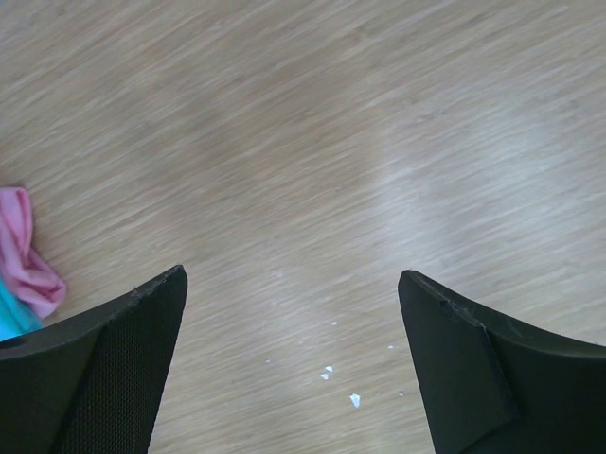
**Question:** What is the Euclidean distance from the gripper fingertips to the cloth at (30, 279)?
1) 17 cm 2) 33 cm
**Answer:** 2

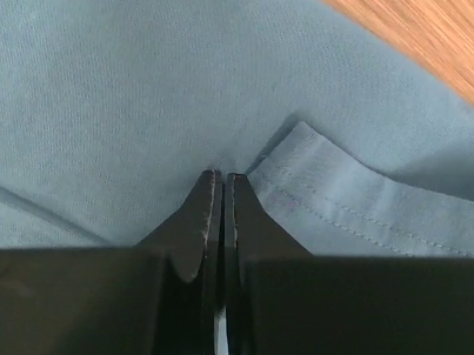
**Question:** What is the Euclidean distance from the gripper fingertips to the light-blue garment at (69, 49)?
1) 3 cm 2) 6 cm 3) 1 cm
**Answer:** 2

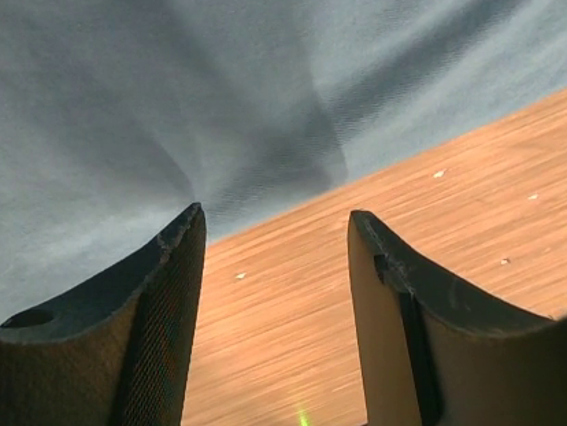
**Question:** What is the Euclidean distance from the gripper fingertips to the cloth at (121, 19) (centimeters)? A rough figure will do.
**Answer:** 7 cm

